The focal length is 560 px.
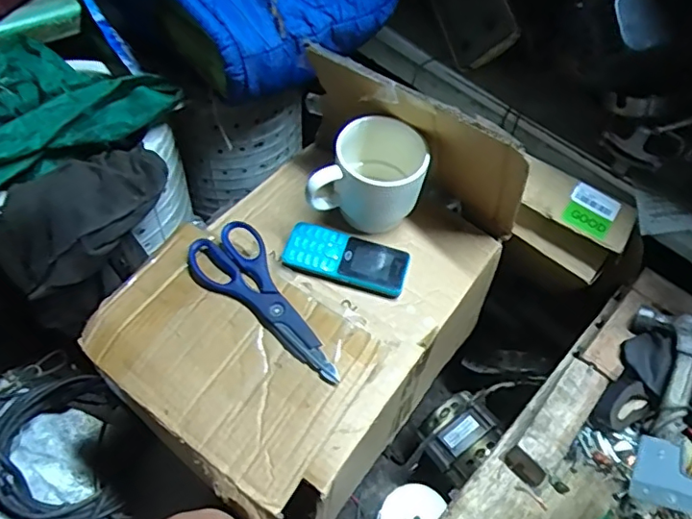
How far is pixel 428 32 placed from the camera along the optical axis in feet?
2.437

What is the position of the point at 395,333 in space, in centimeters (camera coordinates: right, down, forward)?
(4.9, 7.4, 55.1)

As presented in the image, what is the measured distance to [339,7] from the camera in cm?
63.8

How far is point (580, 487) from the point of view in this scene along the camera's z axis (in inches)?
21.08

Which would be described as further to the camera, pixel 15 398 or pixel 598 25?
pixel 15 398

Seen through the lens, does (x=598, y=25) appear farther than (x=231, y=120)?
No

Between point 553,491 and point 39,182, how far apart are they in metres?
0.637

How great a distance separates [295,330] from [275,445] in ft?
0.341

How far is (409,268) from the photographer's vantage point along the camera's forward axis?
587 millimetres

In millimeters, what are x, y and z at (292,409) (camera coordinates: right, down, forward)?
(-48, 135, 497)

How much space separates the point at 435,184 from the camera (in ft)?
2.217

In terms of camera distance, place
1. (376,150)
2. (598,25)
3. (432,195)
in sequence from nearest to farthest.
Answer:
1. (598,25)
2. (376,150)
3. (432,195)

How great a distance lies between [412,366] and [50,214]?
43.3cm

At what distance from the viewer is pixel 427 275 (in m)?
0.590

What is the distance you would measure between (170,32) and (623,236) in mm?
577

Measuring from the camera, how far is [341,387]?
49.8cm

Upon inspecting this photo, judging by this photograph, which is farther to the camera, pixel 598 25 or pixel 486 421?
pixel 486 421

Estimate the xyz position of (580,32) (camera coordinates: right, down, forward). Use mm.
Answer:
(231, -224, 548)

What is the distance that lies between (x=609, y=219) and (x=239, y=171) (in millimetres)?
544

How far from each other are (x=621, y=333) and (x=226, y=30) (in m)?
0.521

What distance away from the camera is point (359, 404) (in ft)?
1.647

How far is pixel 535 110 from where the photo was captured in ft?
2.165

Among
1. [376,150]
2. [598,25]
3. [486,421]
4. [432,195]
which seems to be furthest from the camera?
[486,421]
